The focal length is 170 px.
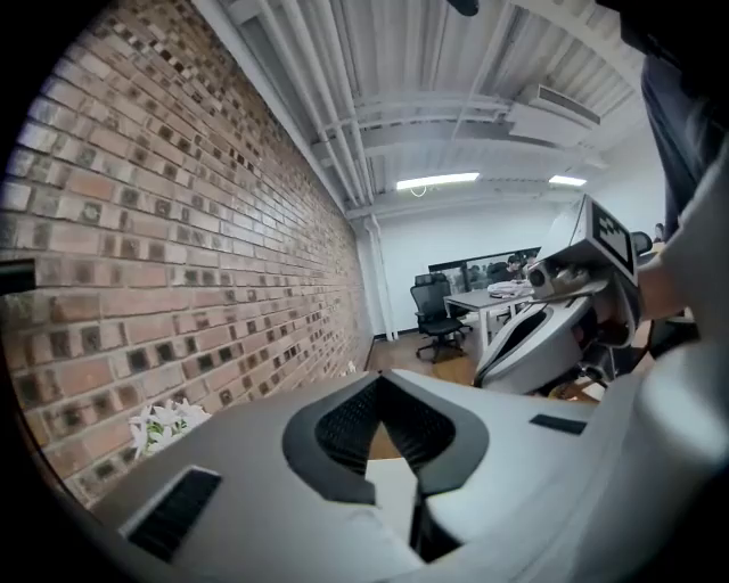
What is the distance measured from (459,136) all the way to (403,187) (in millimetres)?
985

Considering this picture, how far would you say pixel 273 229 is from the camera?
78.3 cm

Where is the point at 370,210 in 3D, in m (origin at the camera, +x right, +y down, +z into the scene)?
(-0.141, -1.298, 2.821)

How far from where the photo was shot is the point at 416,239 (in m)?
3.40

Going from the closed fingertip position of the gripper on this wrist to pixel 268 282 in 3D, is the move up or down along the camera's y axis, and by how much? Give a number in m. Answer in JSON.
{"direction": "up", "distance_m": 0.063}

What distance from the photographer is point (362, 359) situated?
2143 millimetres

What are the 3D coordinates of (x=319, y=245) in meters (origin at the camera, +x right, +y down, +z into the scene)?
(-0.516, -0.347, 1.426)

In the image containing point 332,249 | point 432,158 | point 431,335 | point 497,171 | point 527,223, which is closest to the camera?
point 332,249

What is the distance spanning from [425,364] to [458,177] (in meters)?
2.59

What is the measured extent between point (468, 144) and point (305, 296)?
2534 millimetres

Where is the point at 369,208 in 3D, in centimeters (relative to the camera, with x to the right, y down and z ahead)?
(-16.1, -131.9, 281.9)

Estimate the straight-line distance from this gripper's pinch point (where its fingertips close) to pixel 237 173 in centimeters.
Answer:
89.4

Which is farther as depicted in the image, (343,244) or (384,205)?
(384,205)

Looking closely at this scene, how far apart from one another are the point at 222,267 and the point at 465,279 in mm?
3945

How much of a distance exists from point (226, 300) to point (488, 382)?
67.8cm

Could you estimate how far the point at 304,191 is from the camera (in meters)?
1.22

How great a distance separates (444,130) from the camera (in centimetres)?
157.4

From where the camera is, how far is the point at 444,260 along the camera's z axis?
340.5 cm

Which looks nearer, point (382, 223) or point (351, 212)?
point (351, 212)

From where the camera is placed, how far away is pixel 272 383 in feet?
1.89

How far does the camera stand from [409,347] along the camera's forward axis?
268.6 centimetres

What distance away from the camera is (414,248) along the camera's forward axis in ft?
11.17

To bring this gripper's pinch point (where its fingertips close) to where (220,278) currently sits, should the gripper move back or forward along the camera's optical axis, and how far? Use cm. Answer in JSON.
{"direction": "forward", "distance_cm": 33.1}

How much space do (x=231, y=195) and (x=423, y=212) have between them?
3.46 meters

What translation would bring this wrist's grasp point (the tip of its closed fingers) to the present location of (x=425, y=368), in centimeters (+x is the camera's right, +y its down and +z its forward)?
(56.4, 97.5, 184.4)

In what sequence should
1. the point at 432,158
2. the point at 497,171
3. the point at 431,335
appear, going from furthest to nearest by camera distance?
1. the point at 497,171
2. the point at 432,158
3. the point at 431,335

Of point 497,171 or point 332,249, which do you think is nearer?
point 332,249
